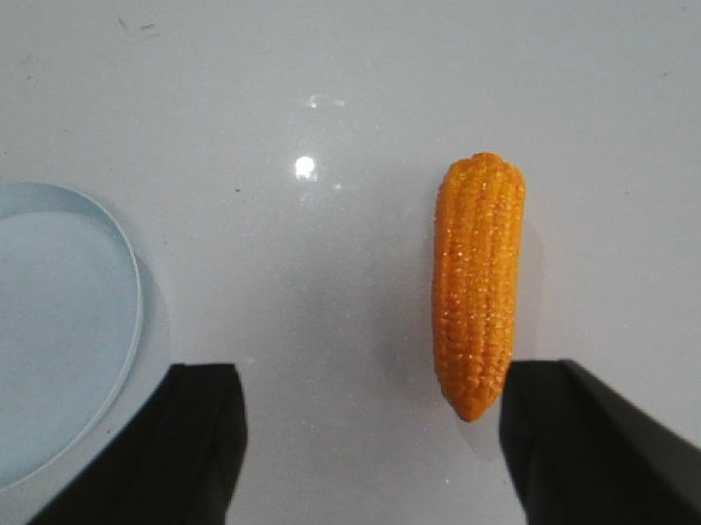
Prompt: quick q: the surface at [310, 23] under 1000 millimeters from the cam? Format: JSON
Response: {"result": true}

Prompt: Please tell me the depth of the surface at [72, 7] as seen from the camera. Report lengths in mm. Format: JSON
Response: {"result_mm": 452}

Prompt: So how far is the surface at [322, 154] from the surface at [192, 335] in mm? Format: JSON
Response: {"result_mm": 136}

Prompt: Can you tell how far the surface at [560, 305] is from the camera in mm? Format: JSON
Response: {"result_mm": 321}

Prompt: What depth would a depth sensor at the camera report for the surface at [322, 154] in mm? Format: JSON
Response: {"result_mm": 375}

